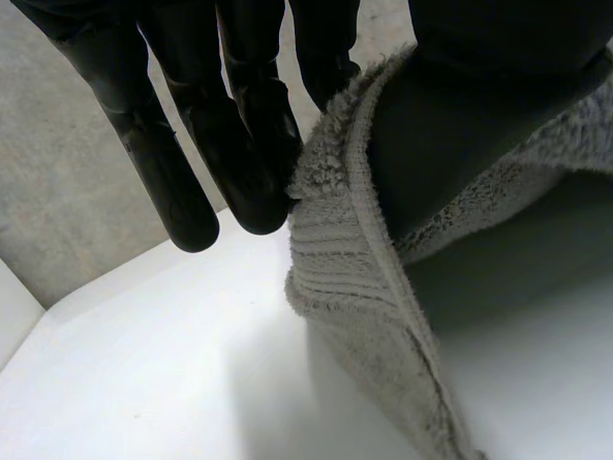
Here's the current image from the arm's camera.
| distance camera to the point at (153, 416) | 12.0 in |
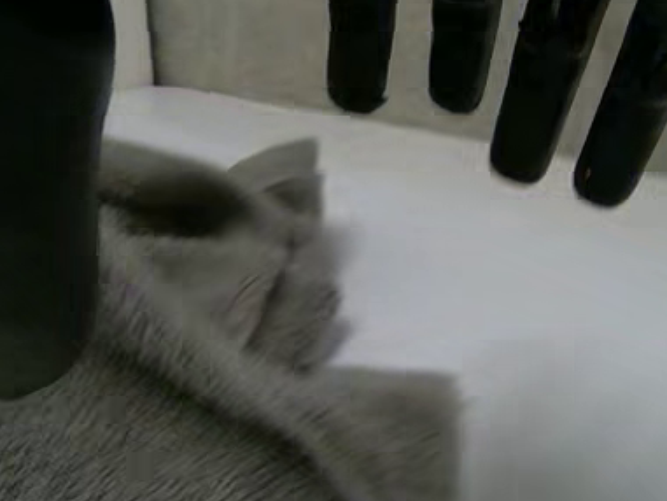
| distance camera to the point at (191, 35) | 35.2 in |
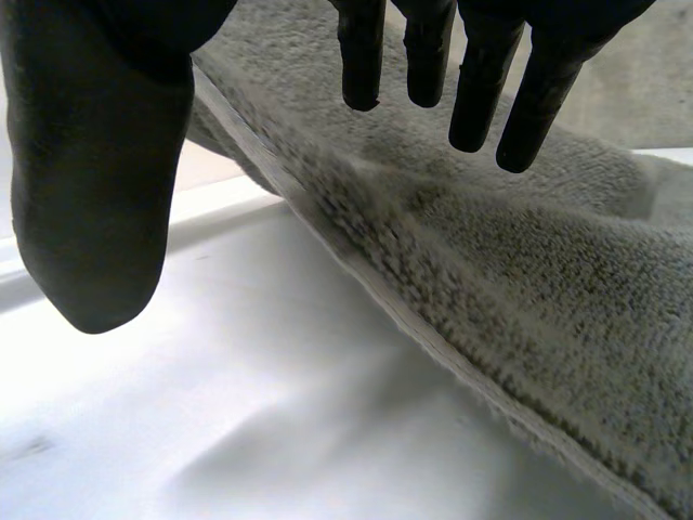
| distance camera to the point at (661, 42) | 20.0 in |
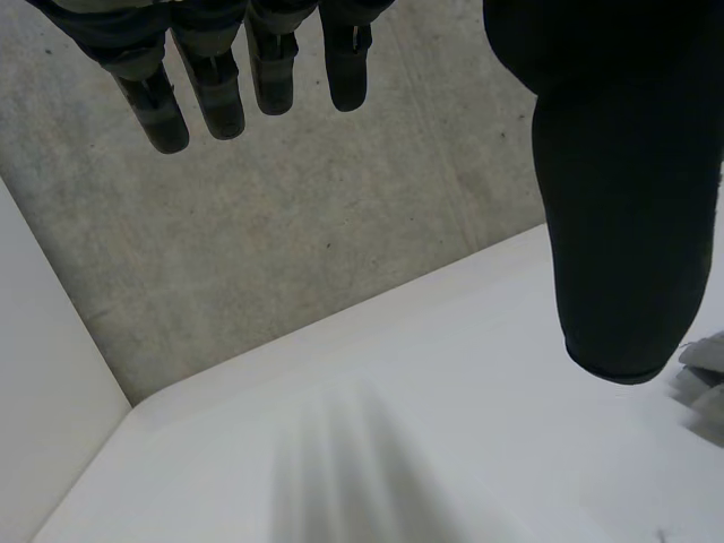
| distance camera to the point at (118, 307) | 24.5 in |
